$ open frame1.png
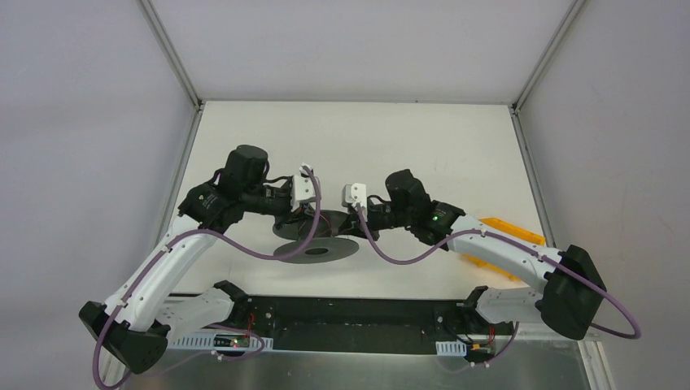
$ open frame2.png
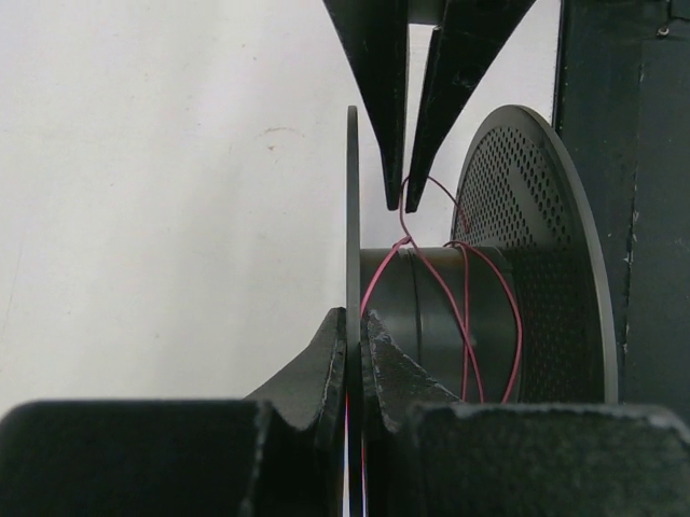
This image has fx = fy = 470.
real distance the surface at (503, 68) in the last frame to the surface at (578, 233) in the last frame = 0.316 m.
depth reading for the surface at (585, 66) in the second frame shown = 0.380 m.
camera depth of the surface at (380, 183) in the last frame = 0.386 m.
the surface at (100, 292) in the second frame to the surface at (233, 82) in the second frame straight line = 0.213 m.
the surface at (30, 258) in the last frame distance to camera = 0.413 m.
